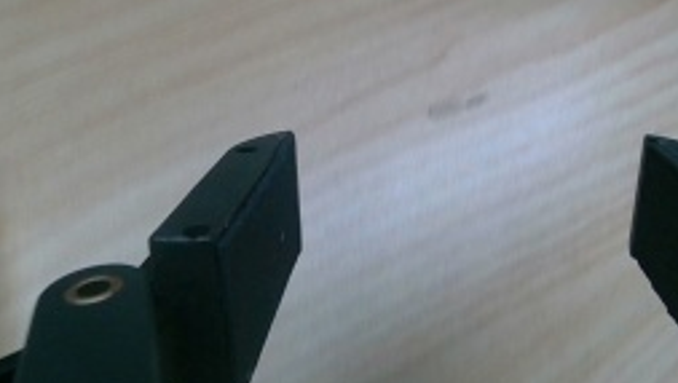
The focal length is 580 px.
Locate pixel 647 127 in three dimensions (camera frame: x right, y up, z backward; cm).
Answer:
(9.8, 2.0, -17.3)

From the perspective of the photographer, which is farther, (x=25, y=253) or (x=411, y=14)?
(x=411, y=14)

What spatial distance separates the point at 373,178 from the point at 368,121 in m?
0.019

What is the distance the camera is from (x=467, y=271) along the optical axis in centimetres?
15.4

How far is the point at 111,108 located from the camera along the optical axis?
0.588 ft

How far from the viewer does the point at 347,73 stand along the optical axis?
7.22 inches

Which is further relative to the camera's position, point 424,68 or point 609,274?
point 424,68

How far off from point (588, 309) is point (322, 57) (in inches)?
4.29

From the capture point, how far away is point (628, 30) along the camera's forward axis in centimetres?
19.0

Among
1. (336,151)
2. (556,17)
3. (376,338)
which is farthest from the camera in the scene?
(556,17)

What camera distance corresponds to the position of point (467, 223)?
0.160m

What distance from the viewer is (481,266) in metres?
0.155

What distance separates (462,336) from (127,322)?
0.100m

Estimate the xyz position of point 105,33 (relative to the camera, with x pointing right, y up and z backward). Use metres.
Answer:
(-0.074, 0.051, -0.192)

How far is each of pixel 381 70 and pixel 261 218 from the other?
0.110m

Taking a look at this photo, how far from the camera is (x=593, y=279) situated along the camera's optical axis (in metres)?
0.152

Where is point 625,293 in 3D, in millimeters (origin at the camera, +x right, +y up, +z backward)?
(77, -27, -150)

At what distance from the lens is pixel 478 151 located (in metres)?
0.170

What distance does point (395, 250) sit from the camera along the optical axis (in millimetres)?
157

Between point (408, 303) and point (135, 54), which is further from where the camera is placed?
point (135, 54)

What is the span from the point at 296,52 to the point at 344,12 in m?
0.024

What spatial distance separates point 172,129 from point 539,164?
10.8cm

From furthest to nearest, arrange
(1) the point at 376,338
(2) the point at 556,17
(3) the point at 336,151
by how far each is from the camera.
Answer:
(2) the point at 556,17
(3) the point at 336,151
(1) the point at 376,338
